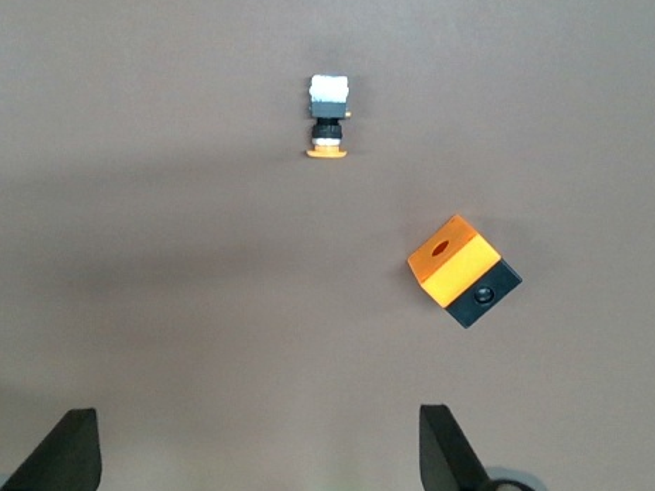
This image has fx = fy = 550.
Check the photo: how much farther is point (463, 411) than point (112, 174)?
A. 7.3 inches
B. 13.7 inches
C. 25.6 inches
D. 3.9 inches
D.
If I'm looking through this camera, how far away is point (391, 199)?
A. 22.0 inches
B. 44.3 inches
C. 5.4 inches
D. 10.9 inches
A.
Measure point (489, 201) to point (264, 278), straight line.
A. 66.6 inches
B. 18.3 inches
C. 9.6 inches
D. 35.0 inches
C.
